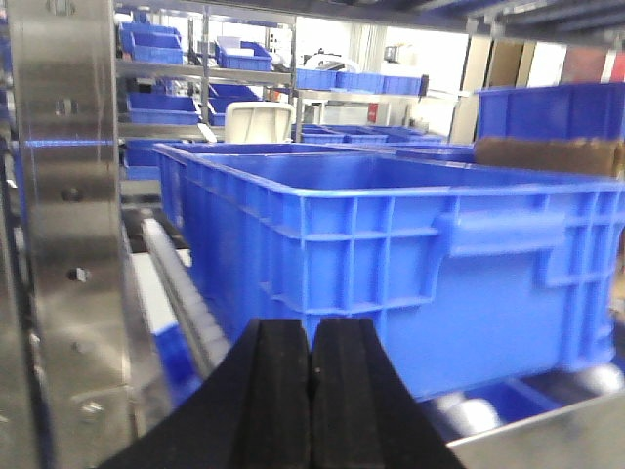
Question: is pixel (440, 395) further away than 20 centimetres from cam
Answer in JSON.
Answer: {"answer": true}

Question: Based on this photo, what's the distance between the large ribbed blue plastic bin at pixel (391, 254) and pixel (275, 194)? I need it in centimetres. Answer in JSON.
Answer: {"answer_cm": 8.8}

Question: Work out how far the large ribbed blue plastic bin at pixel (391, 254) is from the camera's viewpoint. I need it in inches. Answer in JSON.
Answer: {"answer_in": 12.9}

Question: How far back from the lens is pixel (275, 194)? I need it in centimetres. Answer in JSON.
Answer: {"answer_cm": 32.8}

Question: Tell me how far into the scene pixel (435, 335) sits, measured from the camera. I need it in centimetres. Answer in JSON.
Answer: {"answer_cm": 35.7}

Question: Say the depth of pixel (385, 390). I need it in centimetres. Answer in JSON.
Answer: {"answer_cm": 8.6}

